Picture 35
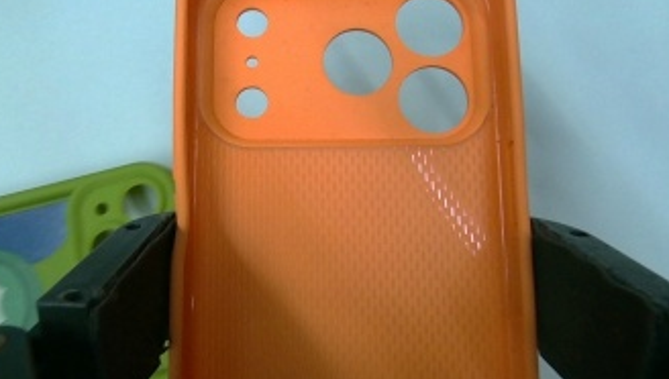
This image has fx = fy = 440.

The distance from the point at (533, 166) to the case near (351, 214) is 0.10 meters.
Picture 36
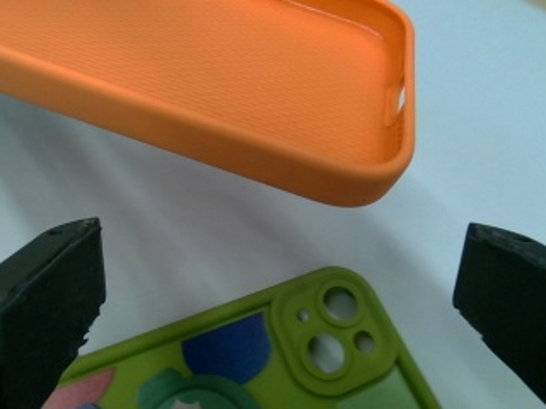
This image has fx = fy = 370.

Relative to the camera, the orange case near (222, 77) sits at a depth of 0.09 meters.
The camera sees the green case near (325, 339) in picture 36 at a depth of 0.13 meters.
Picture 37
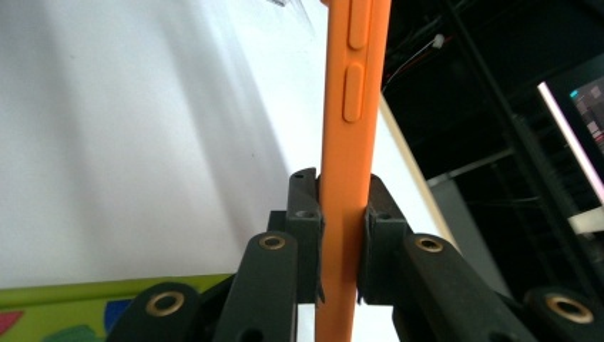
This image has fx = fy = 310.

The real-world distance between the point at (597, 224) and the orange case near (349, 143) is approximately 1.53 meters.
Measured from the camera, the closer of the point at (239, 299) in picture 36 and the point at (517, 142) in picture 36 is the point at (239, 299) in picture 36.
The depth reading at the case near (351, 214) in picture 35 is 0.09 meters.
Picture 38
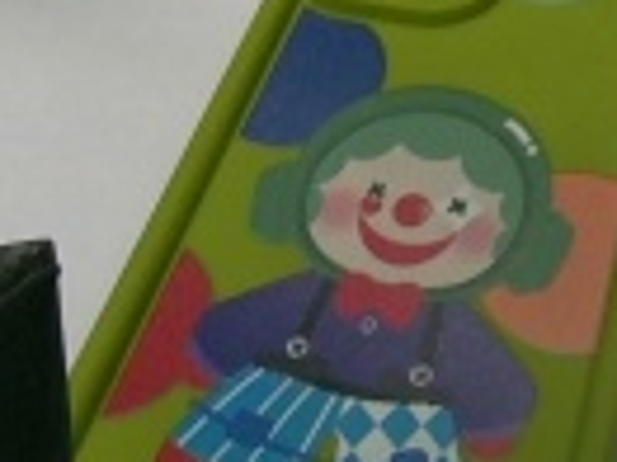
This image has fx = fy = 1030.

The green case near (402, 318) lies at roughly 0.15 meters from the camera.
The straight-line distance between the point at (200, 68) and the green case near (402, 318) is 0.07 meters.
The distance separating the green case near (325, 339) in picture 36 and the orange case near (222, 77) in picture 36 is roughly 0.09 meters.
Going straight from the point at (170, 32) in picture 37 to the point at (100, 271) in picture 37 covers 0.15 meters.
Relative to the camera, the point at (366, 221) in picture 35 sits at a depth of 0.09 meters.
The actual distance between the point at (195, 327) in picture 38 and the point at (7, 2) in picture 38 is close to 0.09 meters.
